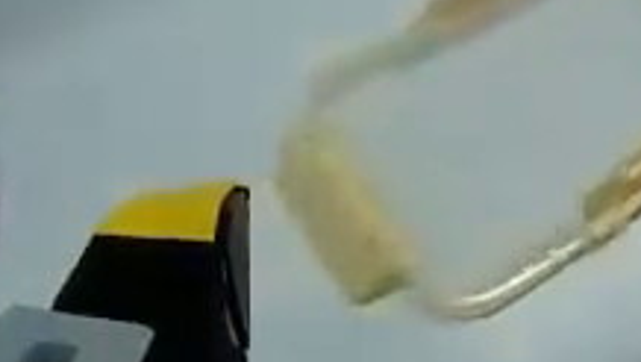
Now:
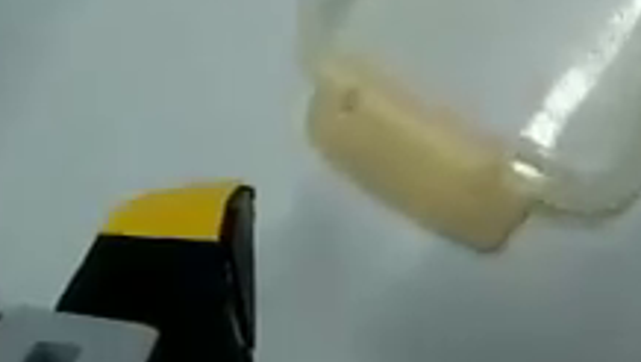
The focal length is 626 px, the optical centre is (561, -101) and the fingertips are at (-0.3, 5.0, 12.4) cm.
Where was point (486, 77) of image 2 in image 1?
[420, 187]
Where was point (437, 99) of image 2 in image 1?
[376, 184]
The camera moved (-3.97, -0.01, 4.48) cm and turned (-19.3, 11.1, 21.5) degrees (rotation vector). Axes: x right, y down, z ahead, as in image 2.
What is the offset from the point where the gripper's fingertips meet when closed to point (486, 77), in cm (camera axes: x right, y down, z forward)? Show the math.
In image 1: (420, 187)
Lens distortion: large, but it mostly cancels out here
Corrected for the turn = (420, 187) rotated by (19.3, -11.1, -21.5) degrees = (383, 20)
Parallax in x = 383 − 486 = -103 px
Pixels from centre = 383 − 561 = -178 px
Depth = (focal length × move right − pixels from centre × move ahead) ÷ parallax = (626 × (-3.97) − (-178) × 4.48) ÷ (-103) = (-2485.22 − (-797.44)) ÷ (-103) = -1687.78 ÷ (-103) = 16.4 cm
Right of the camera = (x − centre x) × depth ÷ focal length = (486 − 561) × 16.4 ÷ 626 = -2.0 cm
Down from the camera = (y − centre y) × depth ÷ focal length = (77 − (-101)) × 16.4 ÷ 626 = 4.7 cm
Offset = (right, down, depth) − fingertips = (-2.0, 4.7, 16.4) − (-0.3, 5.0, 12.4) = (-1.7, -0.3, 4.0) cm
Between the fingers? no
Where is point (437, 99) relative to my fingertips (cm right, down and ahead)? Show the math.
In image 1: (376, 184)
Lens distortion: large, but it mostly cancels out here
Corrected for the turn = (376, 184) rotated by (19.3, -11.1, -21.5) degrees = (342, 35)
Parallax in x = 342 − 437 = -95 px
Pixels from centre = 342 − 561 = -219 px
Depth = (focal length × move right − pixels from centre × move ahead) ÷ parallax = (626 × (-3.97) − (-219) × 4.48) ÷ (-95) = (-2485.22 − (-981.12)) ÷ (-95) = -1504.1 ÷ (-95) = 15.8 cm
Right of the camera ≈ -3.3 cm
Down from the camera ≈ 5.3 cm
Offset = (right, down, depth) − fingertips = (-3.3, 5.3, 15.8) − (-0.3, 5.0, 12.4) = (-3.0, 0.3, 3.4) cm
Between the fingers? no
